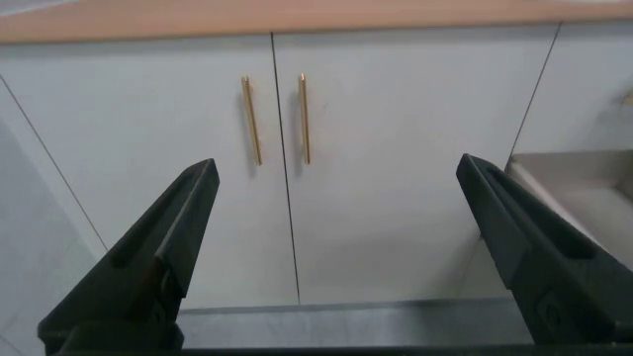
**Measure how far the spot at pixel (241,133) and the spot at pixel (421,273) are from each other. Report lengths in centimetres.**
Measured in 3D, the distance from the spot at pixel (241,133) to the spot at pixel (421,273) is 53.6 centimeters.

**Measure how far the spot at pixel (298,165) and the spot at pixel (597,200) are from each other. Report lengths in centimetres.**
Measured in 3D, the distance from the spot at pixel (298,165) to the spot at pixel (597,200) is 68.3 centimeters.

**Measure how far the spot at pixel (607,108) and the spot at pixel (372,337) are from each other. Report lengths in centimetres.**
Measured in 3D, the distance from the spot at pixel (607,108) to the spot at pixel (372,337) is 71.9 centimeters.

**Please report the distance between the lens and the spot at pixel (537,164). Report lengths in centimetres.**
Seen from the camera, the spot at pixel (537,164) lies at a depth of 60.0 centimeters.

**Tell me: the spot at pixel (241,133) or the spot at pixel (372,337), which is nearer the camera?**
Of the spot at pixel (241,133) and the spot at pixel (372,337), the lower depth value goes to the spot at pixel (241,133).

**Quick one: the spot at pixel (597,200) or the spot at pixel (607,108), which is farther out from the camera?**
Comparing the spot at pixel (607,108) with the spot at pixel (597,200), the object at greater depth is the spot at pixel (597,200).

